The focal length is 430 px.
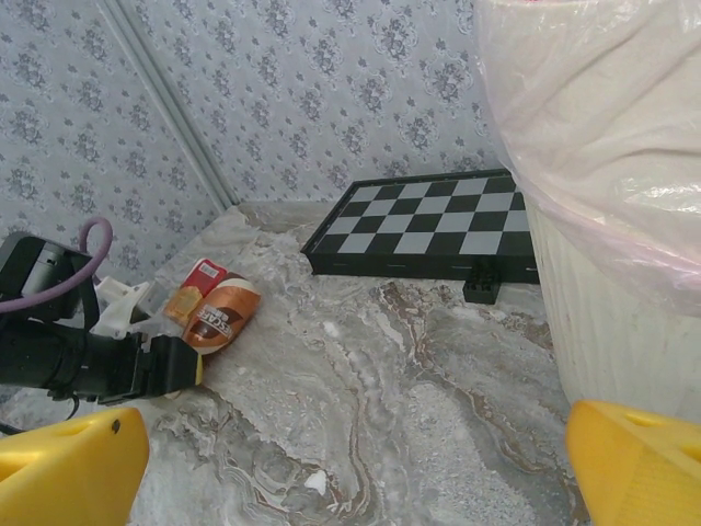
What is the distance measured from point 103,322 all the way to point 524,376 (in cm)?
43.0

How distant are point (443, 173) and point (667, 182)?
0.491 meters

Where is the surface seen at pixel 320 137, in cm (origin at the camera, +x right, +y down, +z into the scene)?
(-5.3, -21.0, 71.2)

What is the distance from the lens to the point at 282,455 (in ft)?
1.284

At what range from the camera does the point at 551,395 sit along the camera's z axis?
1.148 feet

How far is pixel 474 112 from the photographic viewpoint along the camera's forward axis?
0.555 m

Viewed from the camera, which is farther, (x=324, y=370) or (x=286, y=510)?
(x=324, y=370)

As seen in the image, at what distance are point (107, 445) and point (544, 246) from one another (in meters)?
0.223

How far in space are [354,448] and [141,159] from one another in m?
0.681

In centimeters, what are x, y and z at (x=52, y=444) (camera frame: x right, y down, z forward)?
(-5.1, 3.1, 7.2)

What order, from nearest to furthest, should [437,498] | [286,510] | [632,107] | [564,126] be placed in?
[632,107]
[564,126]
[437,498]
[286,510]

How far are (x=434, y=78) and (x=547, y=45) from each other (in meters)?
0.440

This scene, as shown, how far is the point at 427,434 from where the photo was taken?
36.0 centimetres

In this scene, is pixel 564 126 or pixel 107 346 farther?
pixel 107 346

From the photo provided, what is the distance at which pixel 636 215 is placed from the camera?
15.5cm

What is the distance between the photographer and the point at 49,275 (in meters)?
0.350

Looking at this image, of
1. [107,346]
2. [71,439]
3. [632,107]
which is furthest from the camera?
[107,346]

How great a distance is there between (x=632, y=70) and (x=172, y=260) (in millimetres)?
789

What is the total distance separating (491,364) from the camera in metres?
0.392

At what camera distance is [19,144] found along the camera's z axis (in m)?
0.641

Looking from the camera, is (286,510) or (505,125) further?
(286,510)

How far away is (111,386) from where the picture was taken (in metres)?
0.411

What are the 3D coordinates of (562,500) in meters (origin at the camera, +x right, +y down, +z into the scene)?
(0.144, 0.162, 0.290)

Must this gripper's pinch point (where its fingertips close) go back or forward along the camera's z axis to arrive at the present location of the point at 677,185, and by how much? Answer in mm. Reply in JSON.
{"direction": "forward", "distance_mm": 44}

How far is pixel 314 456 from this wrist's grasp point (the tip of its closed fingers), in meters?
0.318

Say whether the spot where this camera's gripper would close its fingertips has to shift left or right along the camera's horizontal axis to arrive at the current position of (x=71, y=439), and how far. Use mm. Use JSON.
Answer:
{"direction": "left", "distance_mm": 50}

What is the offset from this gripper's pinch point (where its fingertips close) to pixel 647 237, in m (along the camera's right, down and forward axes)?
(0.109, -0.045, 0.065)
